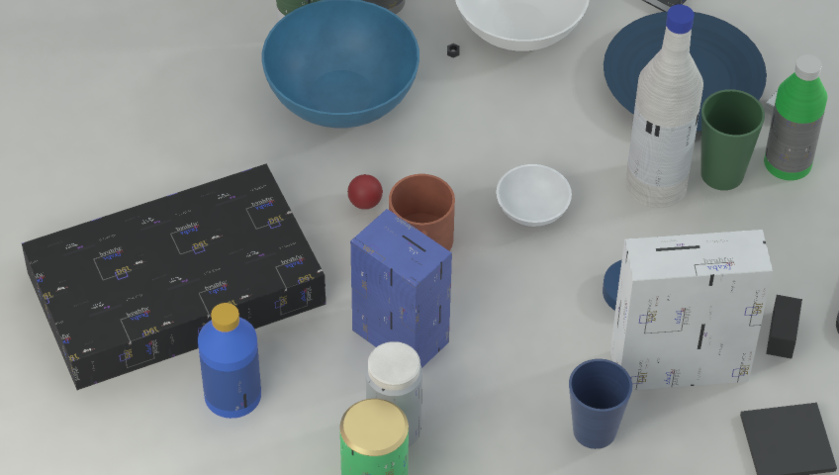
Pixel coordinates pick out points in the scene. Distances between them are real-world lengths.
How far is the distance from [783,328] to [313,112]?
625 millimetres

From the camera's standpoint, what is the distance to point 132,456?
2.535 meters

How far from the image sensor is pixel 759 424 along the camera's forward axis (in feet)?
8.403

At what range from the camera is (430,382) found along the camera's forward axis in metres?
2.602

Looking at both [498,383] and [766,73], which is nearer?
[498,383]

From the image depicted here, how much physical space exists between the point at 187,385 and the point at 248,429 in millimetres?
95

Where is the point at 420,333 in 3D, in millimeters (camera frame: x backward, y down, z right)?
(-2556, 109, 2)

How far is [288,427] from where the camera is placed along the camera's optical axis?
2561 millimetres

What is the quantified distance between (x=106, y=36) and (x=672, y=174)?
2.511 ft

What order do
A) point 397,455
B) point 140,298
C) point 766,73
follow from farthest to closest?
point 766,73 → point 140,298 → point 397,455

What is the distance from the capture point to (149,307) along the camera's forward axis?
259.1cm

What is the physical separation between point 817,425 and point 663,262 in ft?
0.943

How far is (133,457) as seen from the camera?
2534mm

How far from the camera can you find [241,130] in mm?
2837

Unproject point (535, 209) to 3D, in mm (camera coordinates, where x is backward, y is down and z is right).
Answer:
(-2757, -34, 142)

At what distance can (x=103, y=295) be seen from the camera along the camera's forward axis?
2.601 meters

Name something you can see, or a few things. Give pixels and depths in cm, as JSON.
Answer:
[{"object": "tile", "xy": [789, 440], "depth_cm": 254.8}, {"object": "box", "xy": [691, 308], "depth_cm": 248.1}]

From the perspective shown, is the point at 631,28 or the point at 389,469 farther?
the point at 631,28
